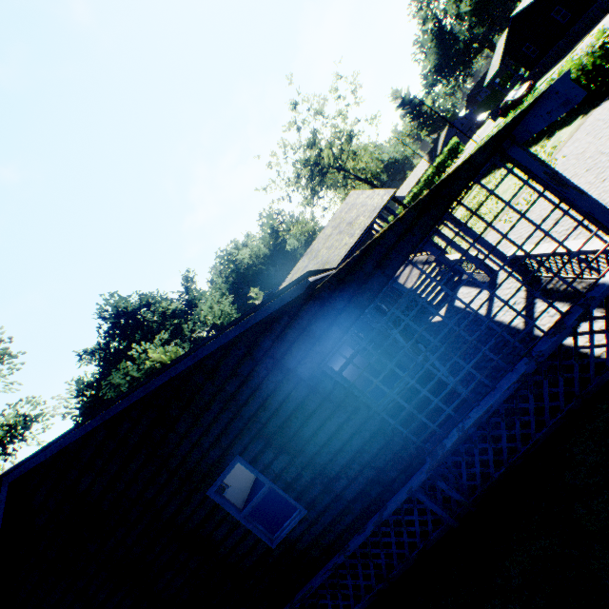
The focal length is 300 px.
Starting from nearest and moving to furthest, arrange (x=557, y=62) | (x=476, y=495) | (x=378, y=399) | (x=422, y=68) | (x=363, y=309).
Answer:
(x=363, y=309), (x=476, y=495), (x=378, y=399), (x=557, y=62), (x=422, y=68)

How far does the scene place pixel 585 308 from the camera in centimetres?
429

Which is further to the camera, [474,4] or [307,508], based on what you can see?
[474,4]

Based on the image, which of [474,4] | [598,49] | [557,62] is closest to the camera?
[598,49]

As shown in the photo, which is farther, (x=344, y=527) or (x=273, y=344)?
(x=344, y=527)

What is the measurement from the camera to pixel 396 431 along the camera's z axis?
17.3 ft

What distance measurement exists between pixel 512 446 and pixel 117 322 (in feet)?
169

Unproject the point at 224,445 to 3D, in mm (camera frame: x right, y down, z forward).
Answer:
(-1443, 2536, 5465)

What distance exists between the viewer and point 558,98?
378 cm

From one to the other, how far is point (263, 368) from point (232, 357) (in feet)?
1.85

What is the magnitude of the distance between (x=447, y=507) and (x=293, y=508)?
5.21m

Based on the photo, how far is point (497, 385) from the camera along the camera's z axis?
4781 millimetres

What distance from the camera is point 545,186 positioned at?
4.35 m

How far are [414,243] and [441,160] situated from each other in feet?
221

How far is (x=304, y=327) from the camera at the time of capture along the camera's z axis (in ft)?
14.7

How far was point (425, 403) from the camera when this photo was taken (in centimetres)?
542

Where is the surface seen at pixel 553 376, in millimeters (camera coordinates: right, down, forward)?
(3805, 1099, 4656)

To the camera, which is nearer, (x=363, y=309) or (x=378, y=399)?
(x=363, y=309)

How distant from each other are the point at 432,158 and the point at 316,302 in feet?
273

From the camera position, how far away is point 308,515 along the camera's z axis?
17.7ft

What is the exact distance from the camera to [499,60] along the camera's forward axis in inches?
1543

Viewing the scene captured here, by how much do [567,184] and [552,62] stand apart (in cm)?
4632

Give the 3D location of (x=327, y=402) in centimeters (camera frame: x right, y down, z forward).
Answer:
(39, 165, 510)
